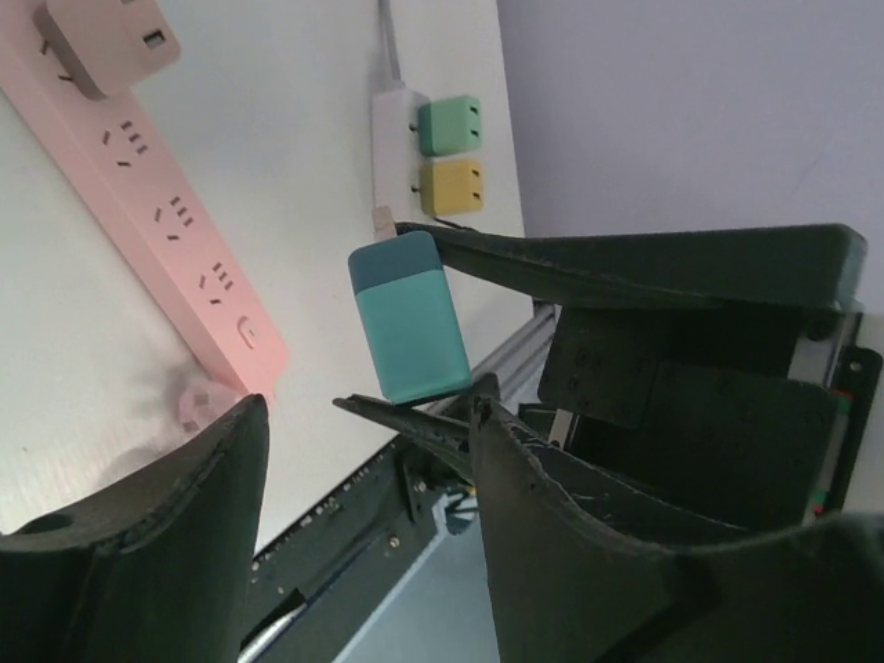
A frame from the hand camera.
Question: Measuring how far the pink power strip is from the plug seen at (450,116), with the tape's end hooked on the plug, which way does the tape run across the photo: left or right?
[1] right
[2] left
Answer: 2

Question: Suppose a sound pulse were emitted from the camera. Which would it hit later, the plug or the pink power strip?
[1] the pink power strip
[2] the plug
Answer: 2

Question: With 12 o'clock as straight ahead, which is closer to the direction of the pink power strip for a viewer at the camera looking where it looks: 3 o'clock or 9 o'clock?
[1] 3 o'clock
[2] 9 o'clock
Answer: 2

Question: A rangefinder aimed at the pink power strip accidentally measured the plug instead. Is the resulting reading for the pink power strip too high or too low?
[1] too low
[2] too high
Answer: 2

